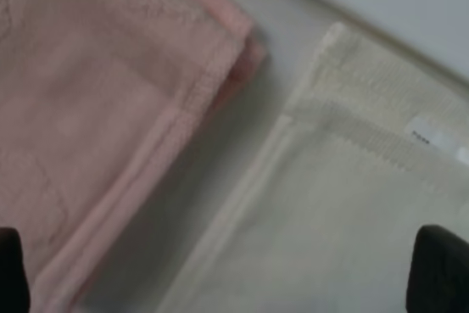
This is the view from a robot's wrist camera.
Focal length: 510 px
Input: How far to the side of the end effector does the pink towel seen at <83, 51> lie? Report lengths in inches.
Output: Left 1.6 inches.
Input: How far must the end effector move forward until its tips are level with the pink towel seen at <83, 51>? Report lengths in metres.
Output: 0.067 metres.
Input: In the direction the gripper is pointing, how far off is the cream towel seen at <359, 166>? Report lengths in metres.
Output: 0.063 metres.
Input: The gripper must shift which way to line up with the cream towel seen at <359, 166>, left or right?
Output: Right.
